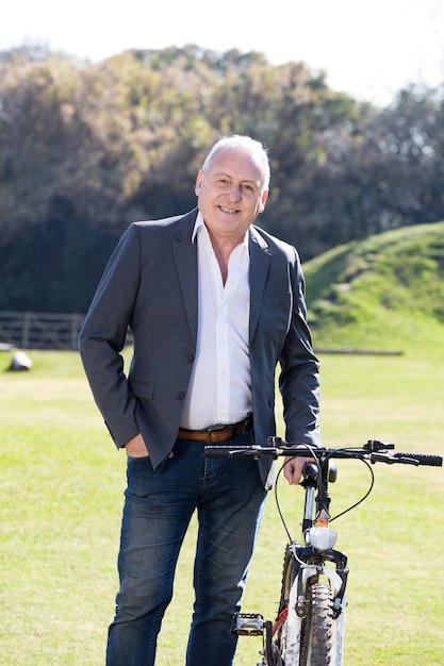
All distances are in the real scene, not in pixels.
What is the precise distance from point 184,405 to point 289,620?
1.08 m

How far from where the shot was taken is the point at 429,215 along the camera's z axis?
67.0 m

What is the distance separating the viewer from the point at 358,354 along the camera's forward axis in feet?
130

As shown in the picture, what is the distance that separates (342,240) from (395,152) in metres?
6.22

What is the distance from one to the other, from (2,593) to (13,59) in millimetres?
58759

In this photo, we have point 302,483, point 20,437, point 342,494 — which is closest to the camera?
point 302,483

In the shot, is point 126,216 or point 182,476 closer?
point 182,476

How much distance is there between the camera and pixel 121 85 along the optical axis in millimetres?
65254

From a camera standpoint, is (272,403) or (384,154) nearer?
(272,403)

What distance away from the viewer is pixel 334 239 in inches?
2448

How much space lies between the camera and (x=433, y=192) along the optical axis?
6706cm

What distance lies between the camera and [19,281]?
63092 mm

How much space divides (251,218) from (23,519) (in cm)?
735

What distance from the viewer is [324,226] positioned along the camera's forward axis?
61986 millimetres

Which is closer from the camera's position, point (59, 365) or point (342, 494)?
point (342, 494)

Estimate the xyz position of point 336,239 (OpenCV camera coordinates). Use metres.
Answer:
(4.10, -3.32, 62.29)

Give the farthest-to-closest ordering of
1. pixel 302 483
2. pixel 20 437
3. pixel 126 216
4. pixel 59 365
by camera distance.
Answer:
pixel 126 216 → pixel 59 365 → pixel 20 437 → pixel 302 483

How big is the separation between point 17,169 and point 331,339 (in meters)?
21.7

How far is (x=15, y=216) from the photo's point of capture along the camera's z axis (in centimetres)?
5982

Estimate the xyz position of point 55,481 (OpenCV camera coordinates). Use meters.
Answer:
(-1.45, 1.30, 15.27)

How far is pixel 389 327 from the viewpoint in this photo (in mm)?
44416

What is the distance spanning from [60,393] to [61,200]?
34.6 m

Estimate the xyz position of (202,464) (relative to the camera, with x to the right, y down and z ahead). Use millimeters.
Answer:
(-65, 447, 5942)
